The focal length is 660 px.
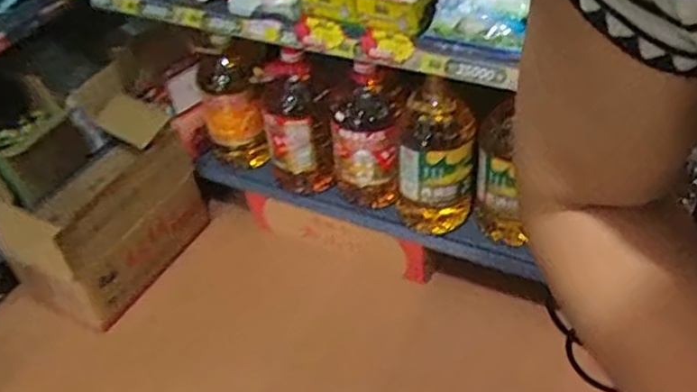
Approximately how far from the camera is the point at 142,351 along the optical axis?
4.903ft

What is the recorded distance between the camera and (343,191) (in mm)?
1410

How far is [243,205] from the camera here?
1.800m

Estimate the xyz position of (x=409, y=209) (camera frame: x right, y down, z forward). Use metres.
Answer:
(0.124, 0.027, 1.338)

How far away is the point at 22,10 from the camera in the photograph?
155.2 centimetres

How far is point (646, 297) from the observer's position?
0.323 m

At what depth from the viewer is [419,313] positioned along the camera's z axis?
4.708 feet

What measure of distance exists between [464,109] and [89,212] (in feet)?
2.697

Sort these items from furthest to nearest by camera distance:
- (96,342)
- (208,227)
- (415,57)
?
(208,227) → (96,342) → (415,57)

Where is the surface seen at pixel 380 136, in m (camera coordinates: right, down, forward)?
(0.063, -0.119, 1.322)

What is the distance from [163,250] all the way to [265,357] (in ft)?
1.194

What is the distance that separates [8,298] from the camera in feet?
5.286

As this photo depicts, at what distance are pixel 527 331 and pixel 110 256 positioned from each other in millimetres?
921

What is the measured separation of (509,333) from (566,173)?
3.577 ft

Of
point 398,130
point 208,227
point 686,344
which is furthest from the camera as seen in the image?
point 208,227

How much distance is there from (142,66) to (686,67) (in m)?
1.458

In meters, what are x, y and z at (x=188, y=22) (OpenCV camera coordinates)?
(-0.335, -0.363, 1.384)

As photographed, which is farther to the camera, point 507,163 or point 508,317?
point 508,317

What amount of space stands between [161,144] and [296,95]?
0.378m

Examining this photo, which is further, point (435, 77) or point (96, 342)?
point (96, 342)

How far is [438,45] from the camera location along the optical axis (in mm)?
1139

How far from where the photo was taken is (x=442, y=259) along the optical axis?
1.415 m

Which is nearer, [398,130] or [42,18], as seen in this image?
[398,130]
